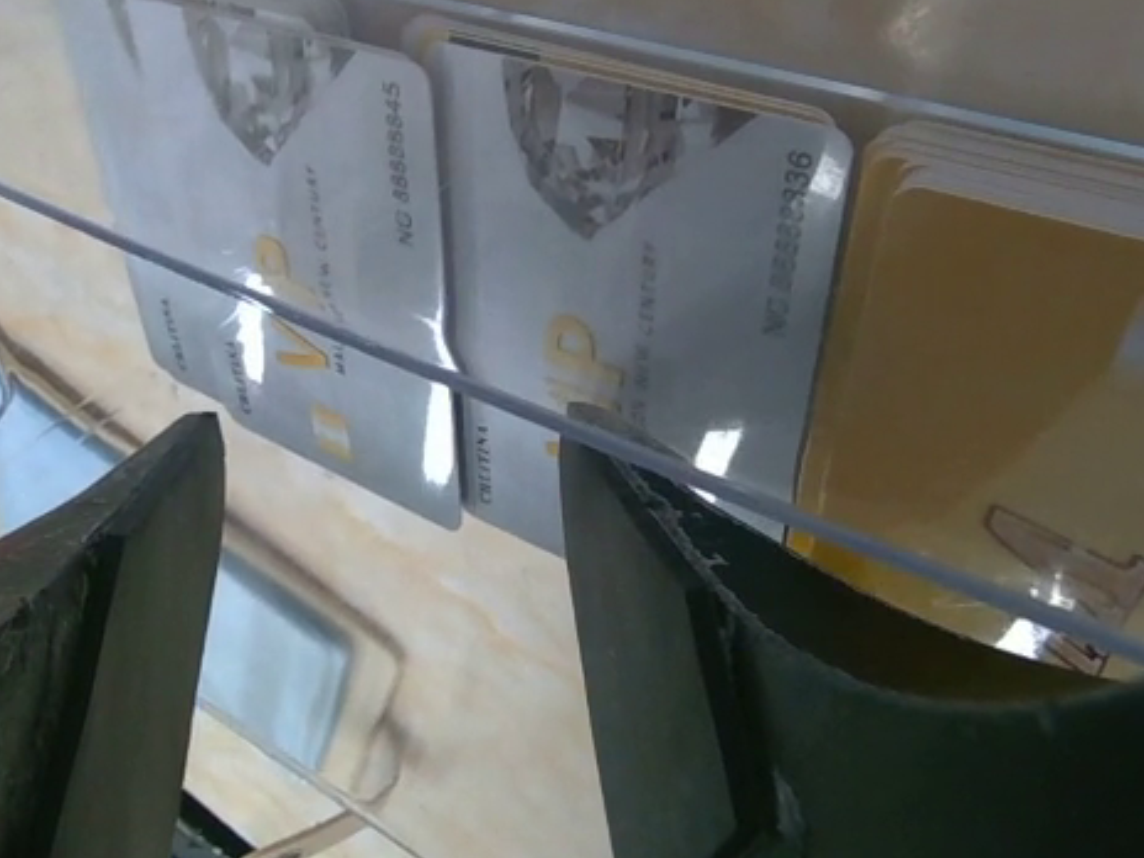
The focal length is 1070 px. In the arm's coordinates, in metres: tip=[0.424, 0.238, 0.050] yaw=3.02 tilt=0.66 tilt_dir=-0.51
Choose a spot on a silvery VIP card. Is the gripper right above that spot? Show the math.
Silvery VIP card: pixel (639, 200)
Going straight down, the gripper lands at: (454, 370)
Error right in the image ≈ 0.024 m
Error up in the image ≈ 0.037 m
Image right, in the arm's axes = (cos(yaw), sin(yaw)) = (cos(3.02), sin(3.02)) = (-0.993, 0.121)
Image up, in the arm's axes = (-sin(yaw), cos(yaw)) = (-0.121, -0.993)
Move = error right × image right + error up × image up = 0.024 × (-0.993, 0.121) + 0.037 × (-0.121, -0.993) = (-0.028, -0.034) m
Goal = tip + move = (0.424, 0.238) + (-0.028, -0.034) = (0.396, 0.204) m
Distance to move = √((-0.028)² + (-0.034)²) = 0.044 m
Lined up (within 0.02 m)? 0.044 ≥ 0.02, so no
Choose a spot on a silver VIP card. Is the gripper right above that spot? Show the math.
Silver VIP card: pixel (262, 122)
Going straight down, the gripper lands at: (454, 370)
Error right in the image ≈ -0.033 m
Error up in the image ≈ 0.031 m
Image right, in the arm's axes = (cos(yaw), sin(yaw)) = (cos(3.02), sin(3.02)) = (-0.993, 0.121)
Image up, in the arm's axes = (-sin(yaw), cos(yaw)) = (-0.121, -0.993)
Move = error right × image right + error up × image up = -0.033 × (-0.993, 0.121) + 0.031 × (-0.121, -0.993) = (0.029, -0.035) m
Goal = tip + move = (0.424, 0.238) + (0.029, -0.035) = (0.453, 0.203) m
Distance to move = √(0.029² + (-0.035)²) = 0.045 m
Lined up (within 0.02 m)? 0.045 ≥ 0.02, so no
